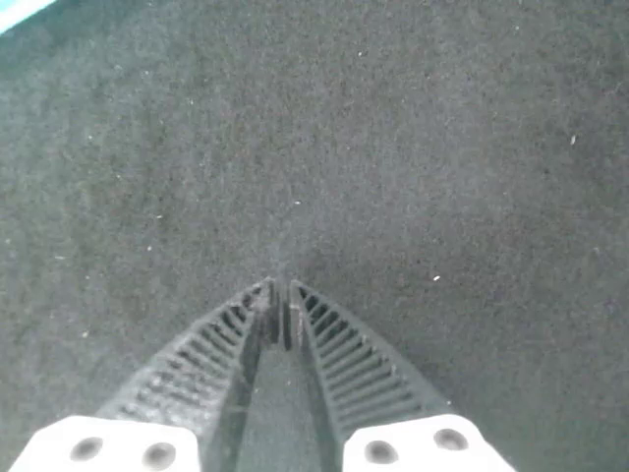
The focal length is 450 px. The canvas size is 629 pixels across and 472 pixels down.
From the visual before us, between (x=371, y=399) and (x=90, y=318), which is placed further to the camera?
(x=90, y=318)

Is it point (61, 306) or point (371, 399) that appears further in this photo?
point (61, 306)

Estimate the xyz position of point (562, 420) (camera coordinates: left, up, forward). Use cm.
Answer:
(-7.5, -5.6, 13.1)

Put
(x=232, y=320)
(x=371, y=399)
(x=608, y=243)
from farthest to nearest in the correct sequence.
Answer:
(x=608, y=243) > (x=232, y=320) > (x=371, y=399)

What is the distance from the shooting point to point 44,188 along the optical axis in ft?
0.477

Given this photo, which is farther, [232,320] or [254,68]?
[254,68]

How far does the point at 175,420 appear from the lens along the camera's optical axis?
3.19 inches

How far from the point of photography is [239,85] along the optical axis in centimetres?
14.4

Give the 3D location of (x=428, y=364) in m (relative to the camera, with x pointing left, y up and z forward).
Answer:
(-0.036, -0.040, 0.135)

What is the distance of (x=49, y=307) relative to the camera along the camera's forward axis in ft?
0.467

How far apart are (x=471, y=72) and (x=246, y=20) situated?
0.242 feet

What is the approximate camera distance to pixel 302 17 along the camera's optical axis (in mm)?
144

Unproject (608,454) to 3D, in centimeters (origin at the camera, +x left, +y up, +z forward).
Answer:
(-8.9, -6.6, 13.0)

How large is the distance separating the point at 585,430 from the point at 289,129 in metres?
0.127

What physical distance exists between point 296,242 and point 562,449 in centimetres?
9.9

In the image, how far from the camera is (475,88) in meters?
0.140

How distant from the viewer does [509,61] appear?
139 mm

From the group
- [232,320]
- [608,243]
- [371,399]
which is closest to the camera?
[371,399]

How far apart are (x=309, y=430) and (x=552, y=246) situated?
3.61 inches

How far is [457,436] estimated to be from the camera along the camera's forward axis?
79mm

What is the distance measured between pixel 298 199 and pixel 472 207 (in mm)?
54

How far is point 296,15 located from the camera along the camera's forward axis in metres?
0.145
